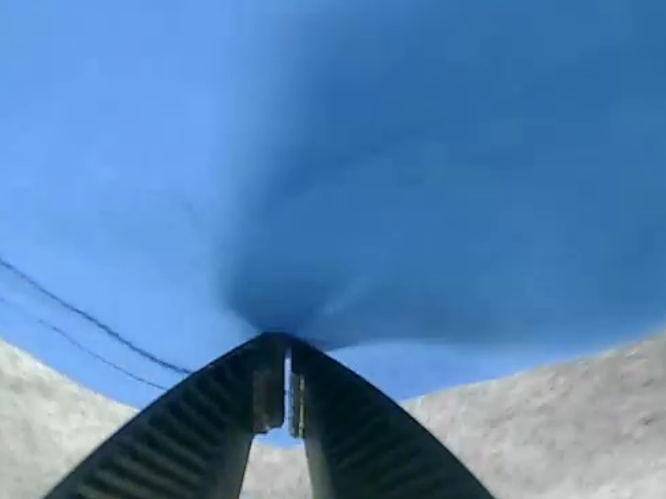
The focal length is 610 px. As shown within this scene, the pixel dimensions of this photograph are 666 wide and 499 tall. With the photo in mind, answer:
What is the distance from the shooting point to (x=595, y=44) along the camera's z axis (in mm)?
103

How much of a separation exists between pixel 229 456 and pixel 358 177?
5.7cm

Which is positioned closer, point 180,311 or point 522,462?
point 180,311

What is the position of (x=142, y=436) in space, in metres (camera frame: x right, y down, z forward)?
(-0.030, 0.029, 0.096)

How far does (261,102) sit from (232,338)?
6.6cm

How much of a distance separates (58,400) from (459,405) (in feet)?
0.400

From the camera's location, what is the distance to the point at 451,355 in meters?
0.156

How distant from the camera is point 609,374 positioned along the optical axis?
174mm

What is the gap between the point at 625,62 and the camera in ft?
0.344

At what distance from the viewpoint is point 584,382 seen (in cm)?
17.7

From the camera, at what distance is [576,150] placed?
11.6cm

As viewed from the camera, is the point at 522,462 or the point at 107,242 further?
the point at 522,462

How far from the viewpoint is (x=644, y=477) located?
0.218 m

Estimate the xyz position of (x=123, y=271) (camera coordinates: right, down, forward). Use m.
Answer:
(-0.048, 0.005, 0.140)

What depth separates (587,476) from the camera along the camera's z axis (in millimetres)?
218

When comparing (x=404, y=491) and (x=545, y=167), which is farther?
(x=545, y=167)

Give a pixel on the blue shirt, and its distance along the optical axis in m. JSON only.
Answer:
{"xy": [317, 131], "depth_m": 0.115}

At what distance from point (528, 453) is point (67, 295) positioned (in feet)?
0.503
